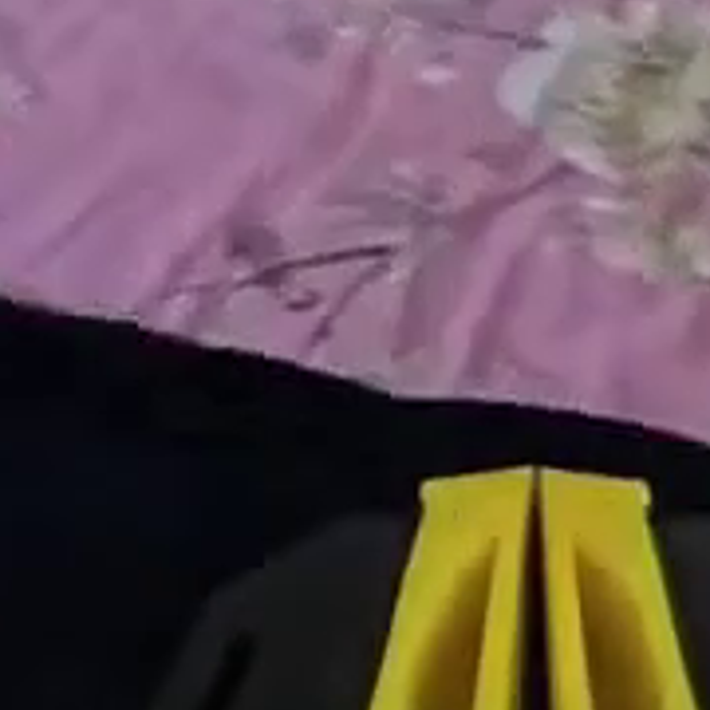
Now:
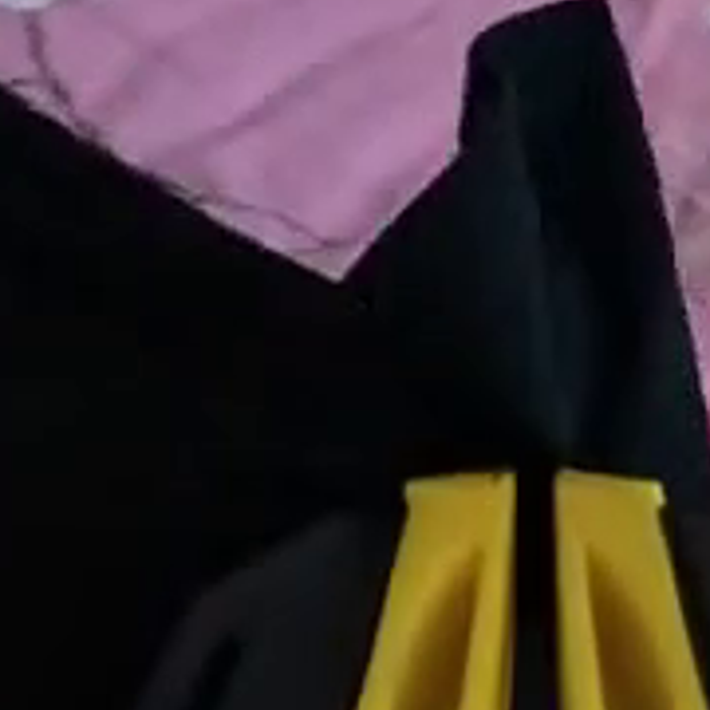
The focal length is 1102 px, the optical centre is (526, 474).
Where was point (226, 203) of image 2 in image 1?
[55, 300]
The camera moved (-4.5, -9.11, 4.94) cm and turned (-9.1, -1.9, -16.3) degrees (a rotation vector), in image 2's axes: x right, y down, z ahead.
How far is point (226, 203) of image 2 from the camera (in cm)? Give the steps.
Match in image 1: (55, 300)
Lens distortion: too large to triangulate
Depth ≈ 36.2 cm
